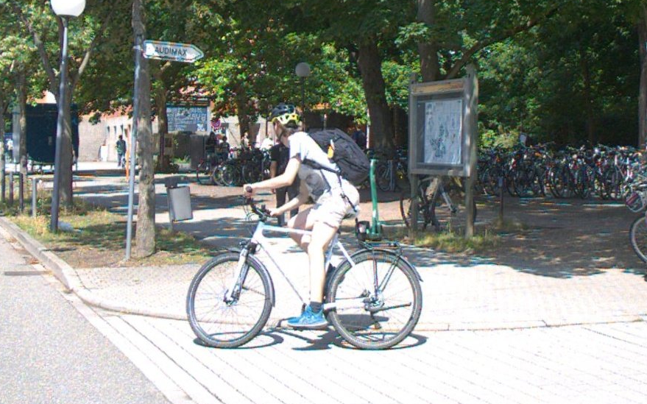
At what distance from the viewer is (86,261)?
14513mm

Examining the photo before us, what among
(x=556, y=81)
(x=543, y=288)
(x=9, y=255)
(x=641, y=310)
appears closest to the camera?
(x=641, y=310)

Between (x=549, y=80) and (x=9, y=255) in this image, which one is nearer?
(x=9, y=255)

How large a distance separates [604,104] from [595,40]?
4.41m

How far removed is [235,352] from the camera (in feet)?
29.0

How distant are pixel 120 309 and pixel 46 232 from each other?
8.07 meters

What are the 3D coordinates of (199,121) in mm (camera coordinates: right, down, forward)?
(-7449, -4601, 71142)

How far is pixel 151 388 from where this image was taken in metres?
7.64

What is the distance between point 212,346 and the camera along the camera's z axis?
913cm

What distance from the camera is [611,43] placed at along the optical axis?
4327 cm

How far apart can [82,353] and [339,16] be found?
1589 centimetres

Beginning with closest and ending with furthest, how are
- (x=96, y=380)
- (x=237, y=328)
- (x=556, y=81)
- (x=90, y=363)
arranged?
(x=96, y=380), (x=90, y=363), (x=237, y=328), (x=556, y=81)

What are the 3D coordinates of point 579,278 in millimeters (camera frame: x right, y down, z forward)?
(2599, 741, 12153)

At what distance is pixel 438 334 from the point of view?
28.1 ft

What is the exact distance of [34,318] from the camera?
1065 cm

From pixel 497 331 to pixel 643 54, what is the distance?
104ft

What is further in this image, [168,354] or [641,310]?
[641,310]

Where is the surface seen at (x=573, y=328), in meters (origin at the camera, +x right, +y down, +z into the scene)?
(1.93, 0.93, 9.25)

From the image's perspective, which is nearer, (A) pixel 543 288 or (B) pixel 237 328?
(B) pixel 237 328

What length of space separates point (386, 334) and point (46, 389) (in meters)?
2.55

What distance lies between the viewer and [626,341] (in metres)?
8.67

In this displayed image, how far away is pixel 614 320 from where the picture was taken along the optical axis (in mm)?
9554

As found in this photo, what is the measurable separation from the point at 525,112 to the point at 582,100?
2.58 m
